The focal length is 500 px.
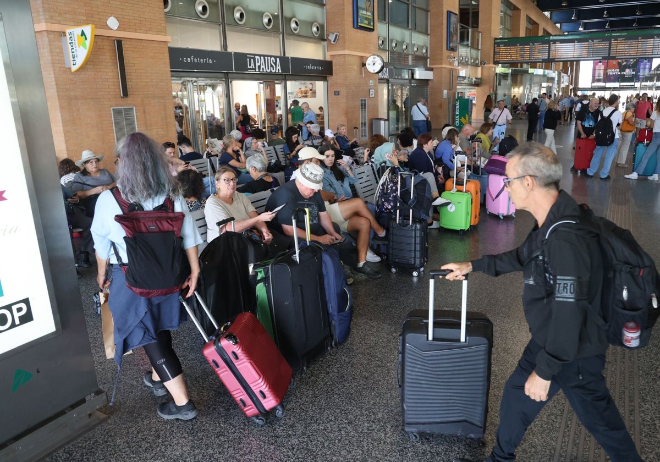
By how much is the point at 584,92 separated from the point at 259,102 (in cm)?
4852

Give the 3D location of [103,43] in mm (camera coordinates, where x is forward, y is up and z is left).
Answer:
(9016, 3403, 4112)

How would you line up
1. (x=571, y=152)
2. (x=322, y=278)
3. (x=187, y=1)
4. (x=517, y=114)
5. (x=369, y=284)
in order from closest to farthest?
(x=322, y=278), (x=369, y=284), (x=187, y=1), (x=571, y=152), (x=517, y=114)

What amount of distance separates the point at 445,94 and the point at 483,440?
75.0 feet

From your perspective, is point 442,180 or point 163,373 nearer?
point 163,373

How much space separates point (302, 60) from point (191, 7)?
4.14m

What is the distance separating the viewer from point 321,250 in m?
3.63

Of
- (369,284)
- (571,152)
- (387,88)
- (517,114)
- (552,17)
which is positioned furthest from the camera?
(552,17)

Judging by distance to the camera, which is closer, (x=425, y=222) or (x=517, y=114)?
(x=425, y=222)

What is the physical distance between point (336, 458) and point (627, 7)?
44521 mm

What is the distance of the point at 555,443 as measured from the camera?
2.78 metres

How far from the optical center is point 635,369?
11.6ft

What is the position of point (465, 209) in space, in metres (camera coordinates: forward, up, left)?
(7.00, 0.30, -1.91)

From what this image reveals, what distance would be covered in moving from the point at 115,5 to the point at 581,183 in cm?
996

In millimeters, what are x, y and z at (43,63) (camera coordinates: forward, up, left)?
(8375, 2827, 4841)

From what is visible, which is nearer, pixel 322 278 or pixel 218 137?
pixel 322 278

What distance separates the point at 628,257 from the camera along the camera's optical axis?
73.0 inches

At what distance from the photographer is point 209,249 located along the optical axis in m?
3.53

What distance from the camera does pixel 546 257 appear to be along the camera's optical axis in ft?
6.33

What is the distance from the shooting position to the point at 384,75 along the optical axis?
19.0 meters

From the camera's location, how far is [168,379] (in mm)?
2941

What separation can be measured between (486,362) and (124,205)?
82.1 inches

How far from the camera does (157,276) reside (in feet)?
8.71
